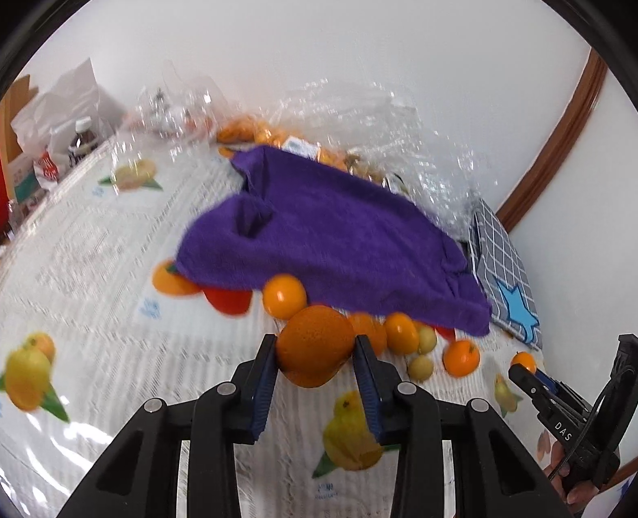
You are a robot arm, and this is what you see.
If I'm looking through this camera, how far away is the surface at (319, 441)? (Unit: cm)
That's 13.3cm.
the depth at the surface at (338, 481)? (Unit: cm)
11.4cm, roughly.
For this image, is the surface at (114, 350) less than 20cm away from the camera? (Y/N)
Y.
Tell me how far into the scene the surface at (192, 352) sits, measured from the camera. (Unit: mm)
Estimated at 143mm.
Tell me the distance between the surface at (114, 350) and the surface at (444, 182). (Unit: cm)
I get 51.4cm.
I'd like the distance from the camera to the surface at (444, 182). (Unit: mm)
The camera is 409mm from the surface at (444, 182).
